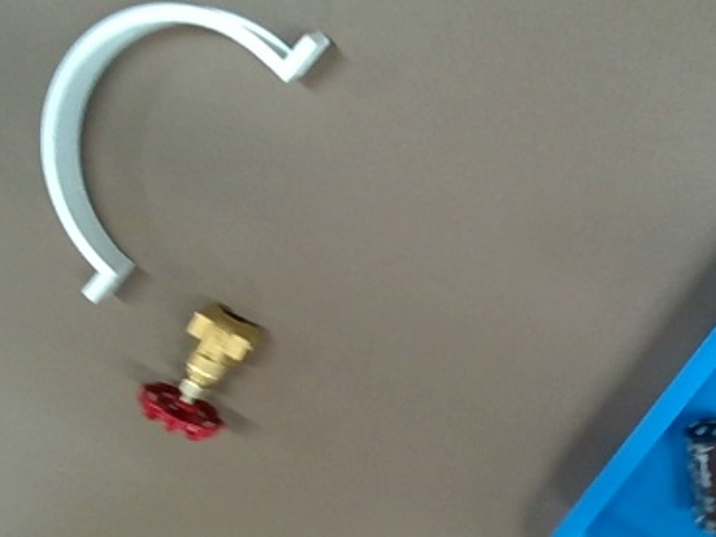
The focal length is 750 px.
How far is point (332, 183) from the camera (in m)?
0.41
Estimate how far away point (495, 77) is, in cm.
38.5
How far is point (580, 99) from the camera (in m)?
0.38
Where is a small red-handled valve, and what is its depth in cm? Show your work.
Pixel: (197, 382)
Endpoints: (168, 430), (233, 314)
Apparent size = √((233 − 168)² + (430 − 314)²) = 133 px
Physical size ≈ 7.6 cm
Depth = focal length × physical size / apparent size = 750 × 7.6 / 133 = 42.9 cm
